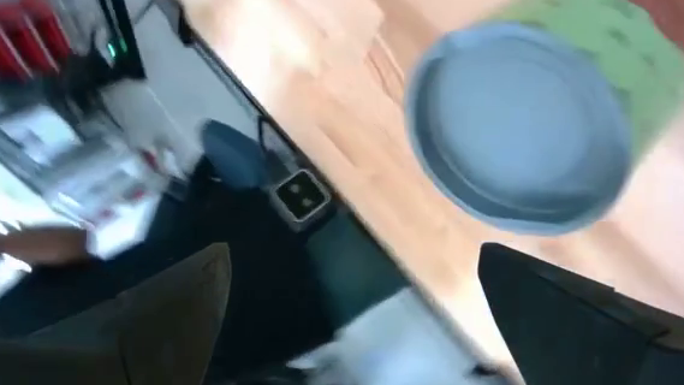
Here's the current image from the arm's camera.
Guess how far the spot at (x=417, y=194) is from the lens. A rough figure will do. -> 11 in
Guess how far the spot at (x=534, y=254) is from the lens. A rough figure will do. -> 9 in
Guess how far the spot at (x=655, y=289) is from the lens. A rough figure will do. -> 7 in
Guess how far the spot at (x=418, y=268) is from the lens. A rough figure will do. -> 14 in
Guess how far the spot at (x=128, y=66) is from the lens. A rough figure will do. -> 26 in
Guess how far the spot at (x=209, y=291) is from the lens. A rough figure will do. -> 3 in
